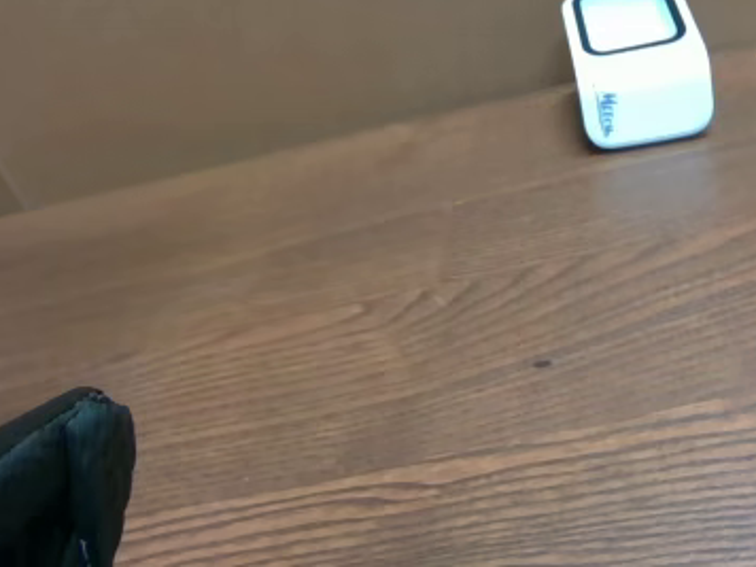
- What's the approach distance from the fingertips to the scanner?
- approximately 38.9 cm
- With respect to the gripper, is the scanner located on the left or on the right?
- right
